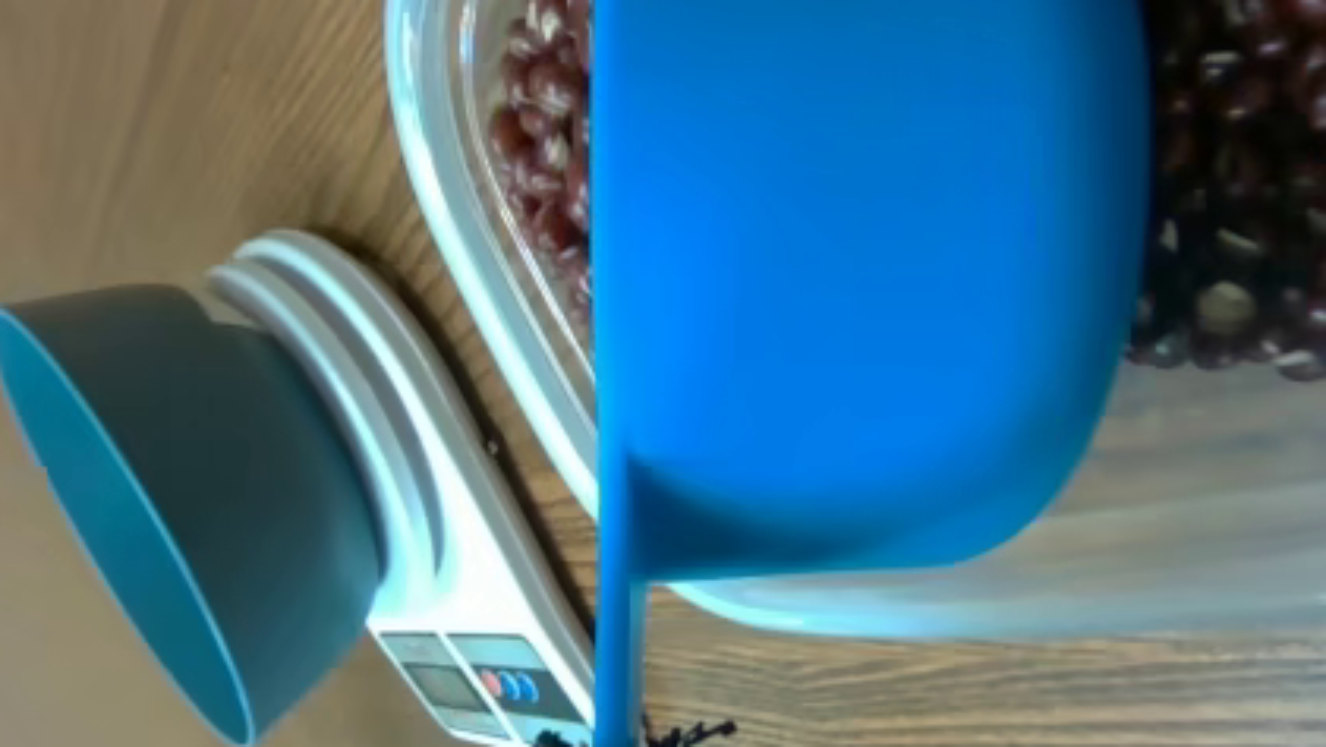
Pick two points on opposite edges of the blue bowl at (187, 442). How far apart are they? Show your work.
Physical span ≈ 13.6 cm
Opposite edges: (80, 293), (328, 665)
Apparent span = √((328 - 80)² + (665 - 293)²) = 447 px
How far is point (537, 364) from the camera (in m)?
0.167
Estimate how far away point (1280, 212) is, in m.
0.112
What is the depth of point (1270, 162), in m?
0.111
